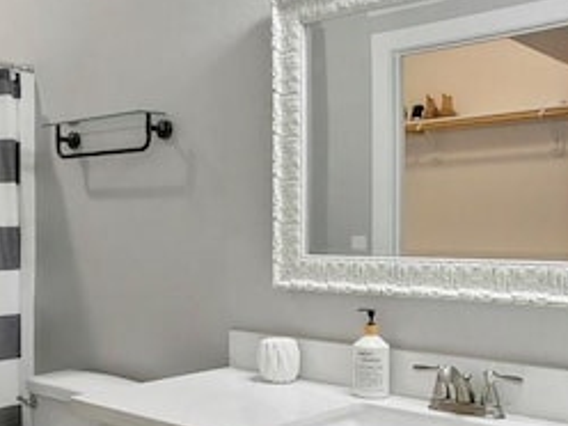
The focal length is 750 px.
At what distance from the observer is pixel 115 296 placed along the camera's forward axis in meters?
2.30

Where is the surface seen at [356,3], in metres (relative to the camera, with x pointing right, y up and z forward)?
(0.16, 0.48, 1.78)

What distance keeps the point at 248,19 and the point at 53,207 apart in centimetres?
99

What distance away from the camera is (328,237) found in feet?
6.00

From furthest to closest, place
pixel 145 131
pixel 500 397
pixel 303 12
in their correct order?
pixel 145 131
pixel 303 12
pixel 500 397

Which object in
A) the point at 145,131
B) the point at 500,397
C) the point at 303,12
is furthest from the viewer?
the point at 145,131

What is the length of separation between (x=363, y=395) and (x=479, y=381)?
246mm

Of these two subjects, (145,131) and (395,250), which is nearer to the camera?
(395,250)

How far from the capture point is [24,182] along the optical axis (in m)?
2.51

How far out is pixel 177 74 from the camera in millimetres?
2165

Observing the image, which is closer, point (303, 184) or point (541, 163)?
point (541, 163)

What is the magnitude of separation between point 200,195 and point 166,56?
434mm

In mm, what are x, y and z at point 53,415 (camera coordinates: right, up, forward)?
(-727, -639, 2269)

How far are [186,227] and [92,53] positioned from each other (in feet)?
2.32

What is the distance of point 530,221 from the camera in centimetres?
155

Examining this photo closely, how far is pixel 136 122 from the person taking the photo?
2258mm

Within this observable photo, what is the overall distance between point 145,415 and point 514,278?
2.55 feet

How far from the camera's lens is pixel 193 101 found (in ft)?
6.98

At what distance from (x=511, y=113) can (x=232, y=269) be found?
817 millimetres

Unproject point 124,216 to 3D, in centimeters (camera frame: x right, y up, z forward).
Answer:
(-50, -1, 229)

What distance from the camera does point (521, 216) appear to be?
1.56 meters

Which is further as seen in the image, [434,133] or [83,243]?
[83,243]

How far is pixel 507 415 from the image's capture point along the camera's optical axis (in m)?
1.50
